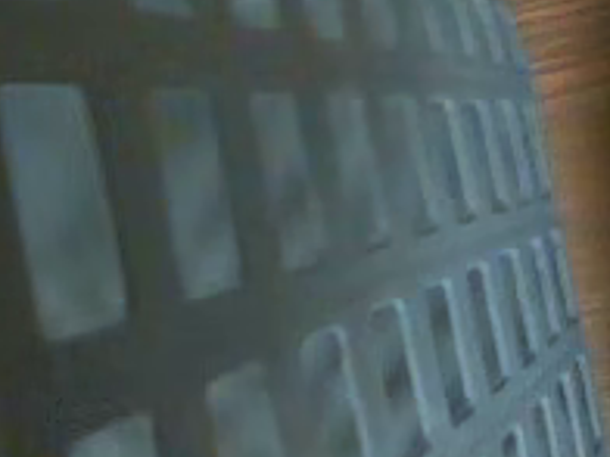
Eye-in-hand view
Along the camera's viewing axis, the surface at 536,54 is 318 millimeters out.
The distance between the lens and the surface at 571,104 is 314 millimeters.
The depth of the surface at 567,54 is 313 millimeters.
The camera sees the surface at 577,272 at a depth of 317 millimeters.
The distance from the surface at 571,104 to the surface at 567,54 is 16 millimeters.
